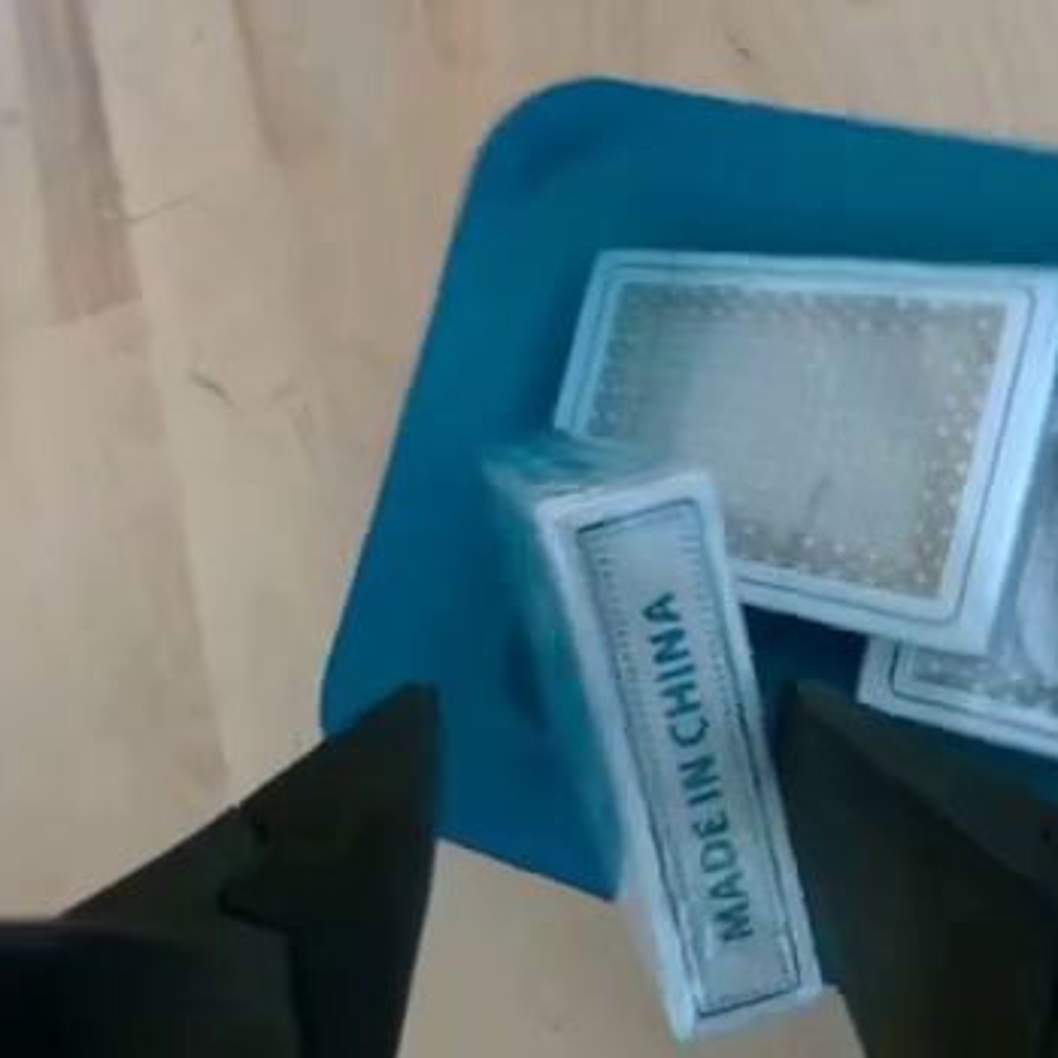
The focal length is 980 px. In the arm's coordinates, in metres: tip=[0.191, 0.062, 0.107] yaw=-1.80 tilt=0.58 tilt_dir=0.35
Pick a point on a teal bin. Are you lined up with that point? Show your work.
Teal bin: pixel (444, 607)
Going straight down, the gripper lands at: (605, 718)
Gap right in the image ≈ -0.042 m
Gap up in the image ≈ 0.016 m
Image right, in the arm's axes = (cos(yaw), sin(yaw)) = (cos(-1.80), sin(-1.80)) = (-0.227, -0.974)
Image up, in the arm's axes = (-sin(yaw), cos(yaw)) = (0.974, -0.227)
Move = gap right · image right + gap up · image up = -0.042 · (-0.227, -0.974) + 0.016 · (0.974, -0.227) = (0.025, 0.037) m
Target = tip + move = (0.191, 0.062) + (0.025, 0.037) = (0.216, 0.099) m
Distance to move = √(0.025² + 0.037²) = 0.045 m
Lined up (within 0.02 m)? 0.045 ≥ 0.02, so no
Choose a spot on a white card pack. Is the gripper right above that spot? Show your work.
White card pack: pixel (656, 713)
Going straight down, the gripper lands at: (605, 718)
Gap right in the image ≈ 0.006 m
Gap up in the image ≈ 0.000 m
Image right, in the arm's axes = (cos(yaw), sin(yaw)) = (cos(-1.80), sin(-1.80)) = (-0.227, -0.974)
Image up, in the arm's axes = (-sin(yaw), cos(yaw)) = (0.974, -0.227)
Move = gap right · image right + gap up · image up = 0.006 · (-0.227, -0.974) + 0.000 · (0.974, -0.227) = (-0.001, -0.006) m
Target = tip + move = (0.191, 0.062) + (-0.001, -0.006) = (0.190, 0.056) m
Distance to move = √((-0.001)² + (-0.006)²) = 0.006 m
Lined up (within 0.02 m)? 0.006 < 0.02, so yes
